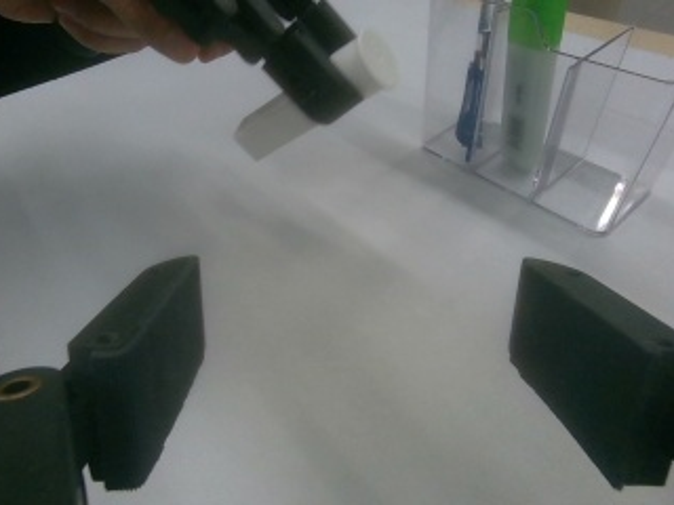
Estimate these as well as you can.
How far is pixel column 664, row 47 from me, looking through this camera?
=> 9 in
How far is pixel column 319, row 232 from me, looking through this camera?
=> 10 in
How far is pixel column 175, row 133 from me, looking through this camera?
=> 14 in
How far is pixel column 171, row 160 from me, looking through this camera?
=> 13 in
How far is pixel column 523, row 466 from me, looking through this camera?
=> 7 in
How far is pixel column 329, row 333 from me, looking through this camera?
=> 8 in
